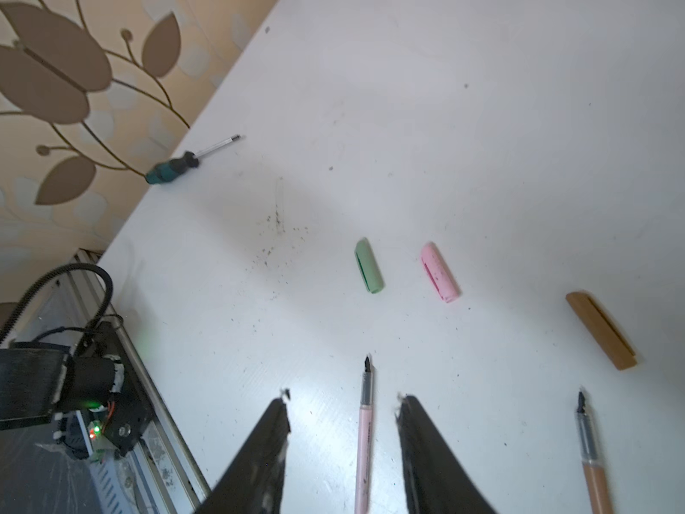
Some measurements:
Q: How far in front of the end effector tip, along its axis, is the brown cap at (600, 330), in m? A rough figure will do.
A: Roughly 0.11 m
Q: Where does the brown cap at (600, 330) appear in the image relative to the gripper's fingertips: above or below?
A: Above
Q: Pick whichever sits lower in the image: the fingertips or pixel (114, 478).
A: Pixel (114, 478)
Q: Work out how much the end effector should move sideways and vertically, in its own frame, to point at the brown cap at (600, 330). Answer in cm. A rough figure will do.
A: Right 20 cm, down 6 cm
